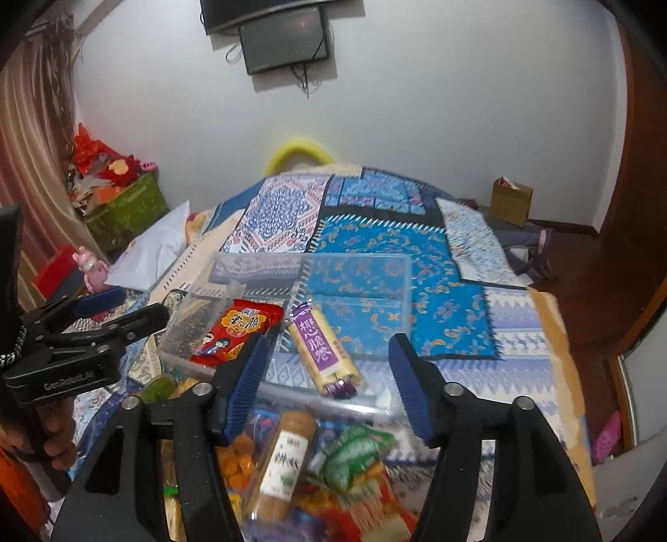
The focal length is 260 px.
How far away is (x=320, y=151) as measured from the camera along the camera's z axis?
119.1cm

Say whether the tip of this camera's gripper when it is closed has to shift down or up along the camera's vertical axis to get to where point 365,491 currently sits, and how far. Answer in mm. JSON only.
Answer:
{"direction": "down", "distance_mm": 127}

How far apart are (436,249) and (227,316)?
324mm

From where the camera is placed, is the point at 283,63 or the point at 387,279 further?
the point at 283,63

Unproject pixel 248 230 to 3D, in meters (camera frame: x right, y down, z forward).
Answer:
(-0.143, -0.085, 0.456)

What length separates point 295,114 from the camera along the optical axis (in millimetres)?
1072

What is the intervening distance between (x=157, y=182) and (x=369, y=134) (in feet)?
4.541

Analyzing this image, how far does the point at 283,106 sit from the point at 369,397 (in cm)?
127.3

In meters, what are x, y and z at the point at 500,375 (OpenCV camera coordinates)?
(0.183, 0.104, 0.211)

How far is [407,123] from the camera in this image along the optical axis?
1.030 m

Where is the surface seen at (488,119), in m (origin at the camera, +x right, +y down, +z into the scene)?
(0.799, -0.777, 0.906)

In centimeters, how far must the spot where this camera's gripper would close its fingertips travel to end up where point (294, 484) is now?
12.8

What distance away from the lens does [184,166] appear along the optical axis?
131.0 cm

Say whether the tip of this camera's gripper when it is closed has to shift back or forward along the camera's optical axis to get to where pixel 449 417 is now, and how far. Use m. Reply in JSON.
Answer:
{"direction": "back", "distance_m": 0.067}

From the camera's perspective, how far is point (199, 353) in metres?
0.258

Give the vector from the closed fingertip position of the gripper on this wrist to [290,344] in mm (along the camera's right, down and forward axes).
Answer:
(-43, 43, 166)

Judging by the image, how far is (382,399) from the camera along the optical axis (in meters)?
0.232

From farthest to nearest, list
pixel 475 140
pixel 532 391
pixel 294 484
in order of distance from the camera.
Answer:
pixel 475 140 > pixel 532 391 > pixel 294 484

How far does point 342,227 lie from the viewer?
0.421 metres

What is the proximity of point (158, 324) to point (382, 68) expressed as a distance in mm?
1256

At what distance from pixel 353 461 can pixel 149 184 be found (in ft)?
5.824

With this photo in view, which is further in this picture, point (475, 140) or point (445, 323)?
point (475, 140)

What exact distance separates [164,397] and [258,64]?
1.248 m

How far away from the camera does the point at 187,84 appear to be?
3.113 feet

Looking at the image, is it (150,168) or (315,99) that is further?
(150,168)

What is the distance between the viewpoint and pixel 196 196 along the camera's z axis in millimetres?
1458

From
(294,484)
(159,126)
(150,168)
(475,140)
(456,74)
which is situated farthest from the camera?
(150,168)
